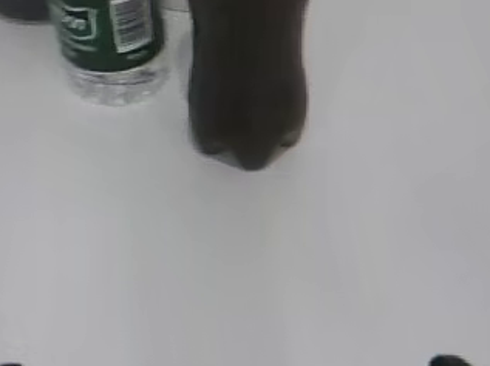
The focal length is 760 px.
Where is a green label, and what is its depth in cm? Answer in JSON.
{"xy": [108, 20], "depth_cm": 36.5}
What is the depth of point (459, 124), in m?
0.396
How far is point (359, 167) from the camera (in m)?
0.379
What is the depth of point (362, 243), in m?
0.351
